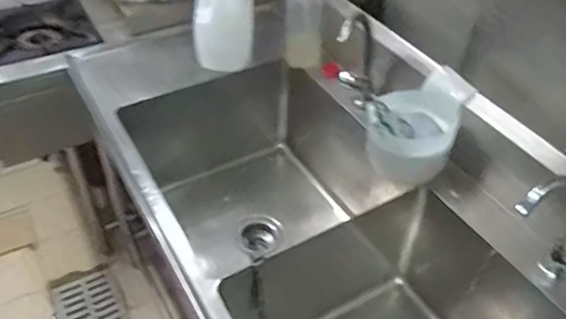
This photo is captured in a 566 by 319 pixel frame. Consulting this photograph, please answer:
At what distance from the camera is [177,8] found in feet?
4.809

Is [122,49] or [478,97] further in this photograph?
[122,49]

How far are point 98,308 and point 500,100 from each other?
1.554m

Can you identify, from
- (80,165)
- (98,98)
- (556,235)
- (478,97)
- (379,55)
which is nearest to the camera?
(556,235)

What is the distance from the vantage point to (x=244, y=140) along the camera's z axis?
1579 millimetres

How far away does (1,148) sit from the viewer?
1534 mm

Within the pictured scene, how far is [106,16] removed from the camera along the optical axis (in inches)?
62.87

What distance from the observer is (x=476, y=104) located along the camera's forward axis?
3.377 ft

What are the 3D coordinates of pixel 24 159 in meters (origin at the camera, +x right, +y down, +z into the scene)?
(-0.777, -0.002, 1.612)

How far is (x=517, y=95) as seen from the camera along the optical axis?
1027mm

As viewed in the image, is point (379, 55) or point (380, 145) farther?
point (379, 55)

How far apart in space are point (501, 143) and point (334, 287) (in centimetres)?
45.6

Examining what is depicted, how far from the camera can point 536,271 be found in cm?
95.8

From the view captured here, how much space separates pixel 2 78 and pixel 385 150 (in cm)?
99.9

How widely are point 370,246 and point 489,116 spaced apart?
0.354 metres

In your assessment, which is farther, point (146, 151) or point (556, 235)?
point (146, 151)

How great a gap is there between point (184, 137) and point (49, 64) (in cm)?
39.9

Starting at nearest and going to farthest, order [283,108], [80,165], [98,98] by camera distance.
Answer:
[98,98] → [283,108] → [80,165]

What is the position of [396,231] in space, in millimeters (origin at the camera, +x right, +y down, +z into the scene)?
(239, 151, 1149)

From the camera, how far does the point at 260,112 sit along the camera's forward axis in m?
1.548

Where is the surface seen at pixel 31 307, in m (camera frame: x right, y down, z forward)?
(-0.906, 0.532, 1.950)

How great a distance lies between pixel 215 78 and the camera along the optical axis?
141.1cm

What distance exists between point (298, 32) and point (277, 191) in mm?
529
